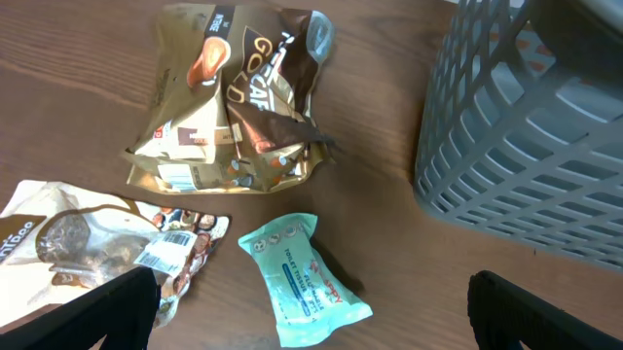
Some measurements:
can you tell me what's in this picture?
a shiny gold bag, a white and brown packet and a small teal packet lie on a brown wooden surface near a grey slotted basket, with two black gripper fingers at the bottom edge.
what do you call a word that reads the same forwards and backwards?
it's called a palindrome.
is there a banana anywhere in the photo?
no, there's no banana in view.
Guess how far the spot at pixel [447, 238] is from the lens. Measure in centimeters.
34.9
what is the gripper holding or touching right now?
it doesn't look like it's holding anything.
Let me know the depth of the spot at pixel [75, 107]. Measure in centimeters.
38.0
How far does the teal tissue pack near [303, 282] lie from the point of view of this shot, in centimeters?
27.2
